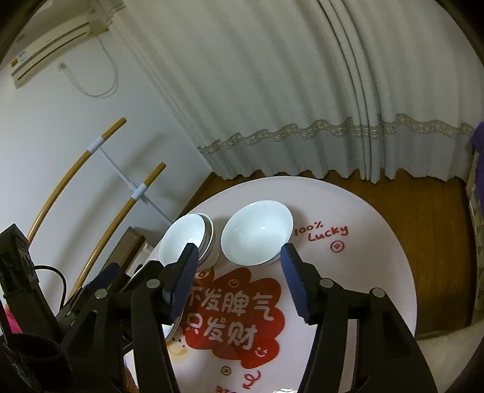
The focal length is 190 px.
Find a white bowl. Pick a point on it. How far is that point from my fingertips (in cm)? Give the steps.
Where the fingertips would meet: pixel (239, 252), depth ≈ 12.9 cm
White bowl: pixel (254, 235), depth ≈ 31.6 cm
Ahead = object depth - fingertip depth = 31.6 - 12.9 = 18.7 cm
Right of the fingertips ≈ 2.7 cm
Down from the fingertips ≈ 2.2 cm
Straight-line distance = sqrt(ahead^2 + right^2 + down^2) = sqrt(18.7^2 + 2.7^2 + 2.2^2) = 19.0 cm
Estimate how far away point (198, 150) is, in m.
1.66
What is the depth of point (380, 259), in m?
0.19
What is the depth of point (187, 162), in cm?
175.2
